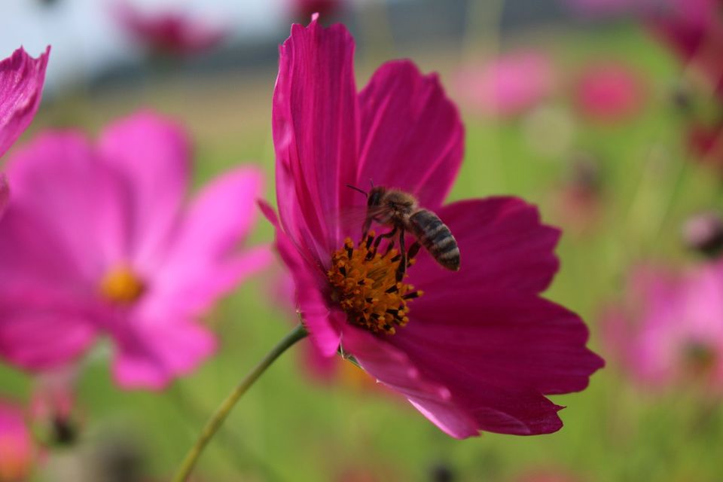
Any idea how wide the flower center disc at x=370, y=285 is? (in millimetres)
12
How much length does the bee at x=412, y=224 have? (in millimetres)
15
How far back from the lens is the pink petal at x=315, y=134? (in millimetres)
136
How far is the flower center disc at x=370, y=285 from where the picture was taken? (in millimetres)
144
